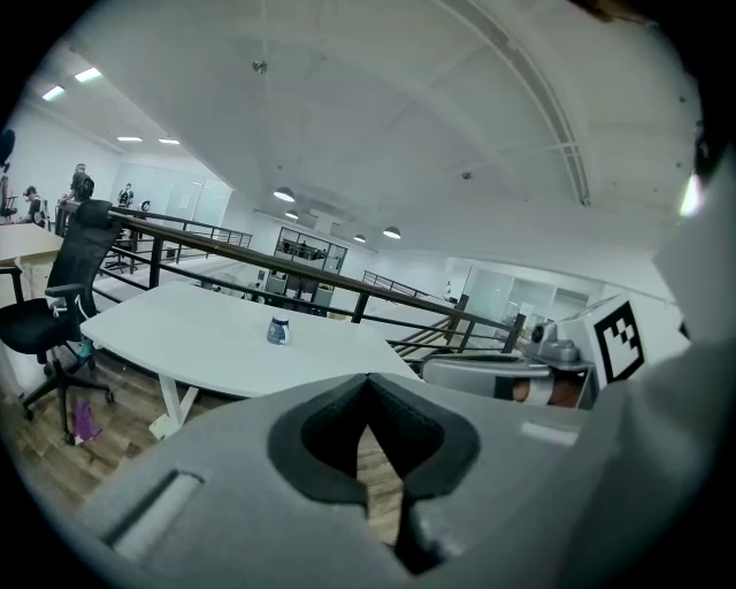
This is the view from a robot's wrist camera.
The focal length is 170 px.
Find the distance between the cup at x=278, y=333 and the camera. The depth is 22.9 in.
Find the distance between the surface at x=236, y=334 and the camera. The depth is 20.9 in.
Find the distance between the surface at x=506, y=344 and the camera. The depth is 103.4 in.
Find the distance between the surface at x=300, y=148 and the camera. The depth is 129.9 in.
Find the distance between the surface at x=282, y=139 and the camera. The depth is 116.3 in.
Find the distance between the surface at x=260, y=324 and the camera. The depth is 26.3 in.
